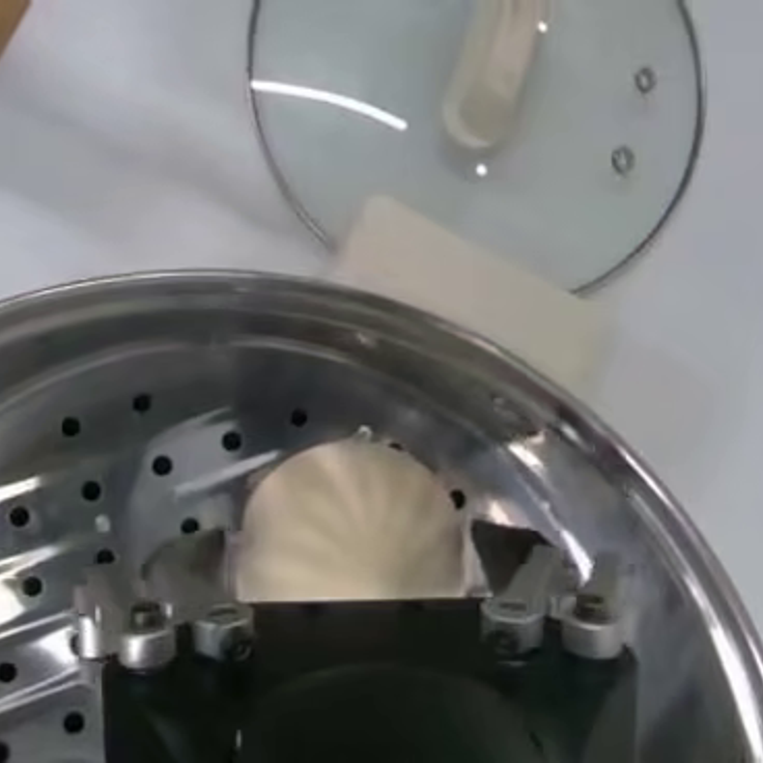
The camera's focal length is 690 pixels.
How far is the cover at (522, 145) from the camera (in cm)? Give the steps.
Real size ≈ 27.5 cm
Endpoints: (266, 145), (697, 145)
Size in the image = 697 - 266 = 431 px
Distance from the camera = focal length · real size / size in the image = 690 · 27.5 / 431 = 44.0 cm
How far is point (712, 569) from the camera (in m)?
0.17
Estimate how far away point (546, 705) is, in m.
0.13
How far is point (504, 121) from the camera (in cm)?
41.7
